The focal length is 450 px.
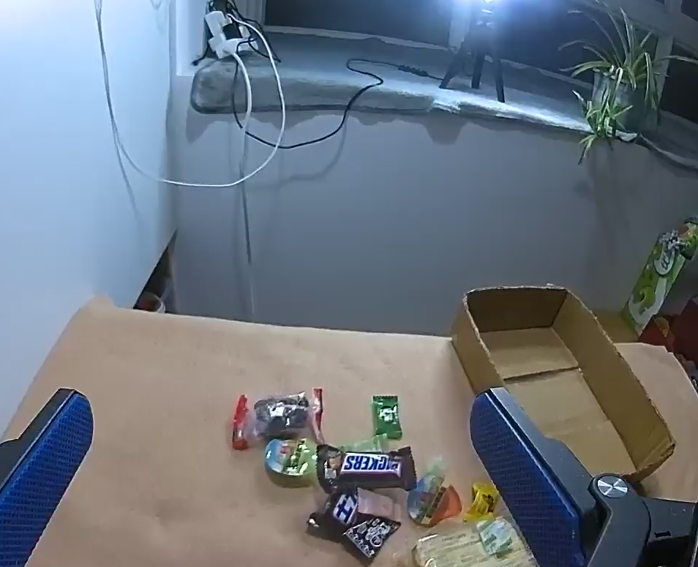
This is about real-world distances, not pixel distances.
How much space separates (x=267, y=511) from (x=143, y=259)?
510 mm

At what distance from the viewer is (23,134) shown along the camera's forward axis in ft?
1.025

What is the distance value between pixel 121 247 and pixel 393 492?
1.638 ft

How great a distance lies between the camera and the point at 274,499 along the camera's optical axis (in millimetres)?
334

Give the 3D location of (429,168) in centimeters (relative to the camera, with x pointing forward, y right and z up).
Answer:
(81.3, 15.4, 21.1)

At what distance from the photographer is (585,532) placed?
6.3cm

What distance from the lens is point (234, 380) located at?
42.7 centimetres

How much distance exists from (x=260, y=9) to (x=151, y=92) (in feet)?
2.857

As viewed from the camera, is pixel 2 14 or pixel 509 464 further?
pixel 2 14

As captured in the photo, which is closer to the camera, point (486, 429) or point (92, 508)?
point (486, 429)

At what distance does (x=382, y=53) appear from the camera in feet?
3.509

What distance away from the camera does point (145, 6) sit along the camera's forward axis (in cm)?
52.1

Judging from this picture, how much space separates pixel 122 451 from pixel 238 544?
0.131m

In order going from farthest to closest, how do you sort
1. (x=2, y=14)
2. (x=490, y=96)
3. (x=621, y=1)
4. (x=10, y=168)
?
1. (x=621, y=1)
2. (x=490, y=96)
3. (x=10, y=168)
4. (x=2, y=14)

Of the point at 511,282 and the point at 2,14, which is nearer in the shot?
the point at 2,14

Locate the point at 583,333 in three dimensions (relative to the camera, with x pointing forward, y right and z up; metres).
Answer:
(0.497, 0.289, -0.064)

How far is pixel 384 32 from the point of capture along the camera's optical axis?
1.350m

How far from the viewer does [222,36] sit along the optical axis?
2.617 ft

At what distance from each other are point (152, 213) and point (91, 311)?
0.288m

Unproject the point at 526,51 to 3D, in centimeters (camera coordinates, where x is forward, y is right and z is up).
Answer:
(135.5, 65.6, 79.6)

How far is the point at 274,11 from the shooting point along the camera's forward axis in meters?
1.283

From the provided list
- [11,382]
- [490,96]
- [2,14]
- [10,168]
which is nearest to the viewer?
[2,14]

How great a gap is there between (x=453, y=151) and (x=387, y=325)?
16.82 inches
